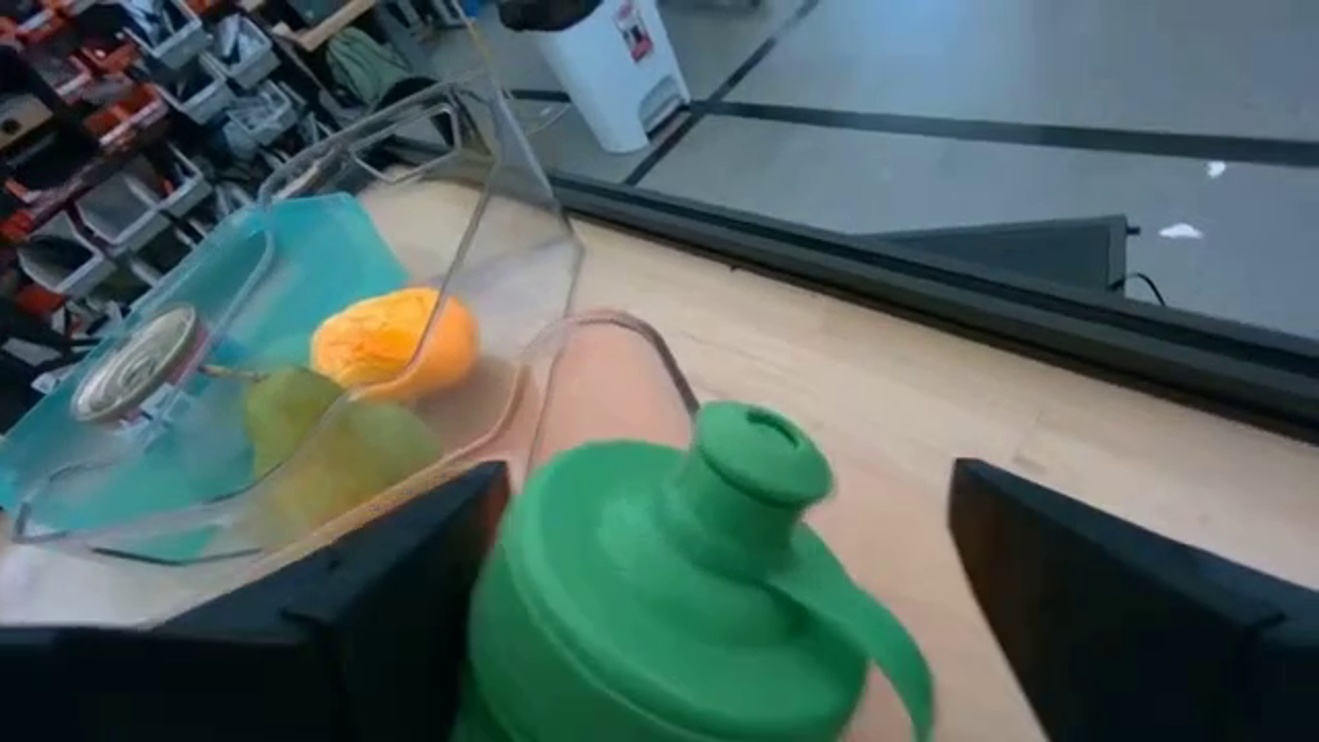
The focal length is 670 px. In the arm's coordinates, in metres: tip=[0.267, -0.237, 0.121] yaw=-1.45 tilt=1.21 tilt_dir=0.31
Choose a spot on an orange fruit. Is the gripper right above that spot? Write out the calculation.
Orange fruit: pixel (388, 339)
Where the gripper would land: (885, 721)
Offset right in the picture ≈ -0.188 m
Offset up in the picture ≈ 0.183 m
Picture right, in the arm's axes = (cos(yaw), sin(yaw)) = (cos(-1.45), sin(-1.45)) = (0.121, -0.993)
Picture up, in the arm's axes = (-sin(yaw), cos(yaw)) = (0.993, 0.121)
Move = offset right × picture right + offset up × picture up = -0.188 × (0.121, -0.993) + 0.183 × (0.993, 0.121) = (0.159, 0.209) m
Goal = tip + move = (0.267, -0.237) + (0.159, 0.209) = (0.426, -0.028) m
Length of the move = √(0.159² + 0.209²) = 0.263 m
Lined up (within 0.02 m)? 0.263 ≥ 0.02, so no
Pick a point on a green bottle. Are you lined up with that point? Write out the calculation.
Green bottle: pixel (681, 578)
Where the gripper would land: (885, 721)
Offset right in the picture ≈ 0.001 m
Offset up in the picture ≈ -0.027 m, ignoring height (the point only appears above the landing spot because of the viewpoint)
Picture right, in the arm's axes = (cos(yaw), sin(yaw)) = (cos(-1.45), sin(-1.45)) = (0.121, -0.993)
Picture up, in the arm's axes = (-sin(yaw), cos(yaw)) = (0.993, 0.121)
Move = offset right × picture right + offset up × picture up = 0.001 × (0.121, -0.993) + (-0.027) × (0.993, 0.121) = (-0.027, -0.004) m
Goal = tip + move = (0.267, -0.237) + (-0.027, -0.004) = (0.240, -0.241) m
Length of the move = √((-0.027)² + (-0.004)²) = 0.027 m
Lined up (within 0.02 m)? 0.027 ≥ 0.02, so no
